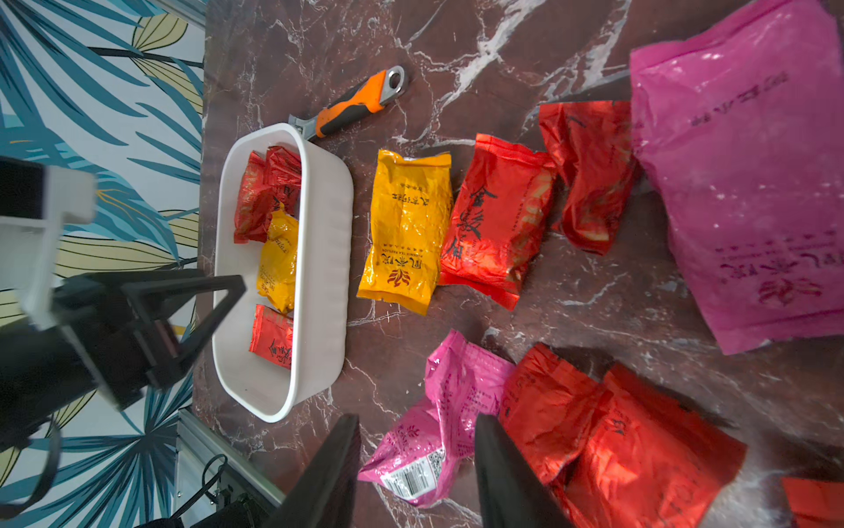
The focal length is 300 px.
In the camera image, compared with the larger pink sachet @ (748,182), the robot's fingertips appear lower.
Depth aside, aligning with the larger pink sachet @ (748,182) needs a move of 12 centimetres right and 6 centimetres up.
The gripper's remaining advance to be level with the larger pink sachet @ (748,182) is 5 centimetres.
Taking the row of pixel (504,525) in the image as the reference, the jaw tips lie above it.
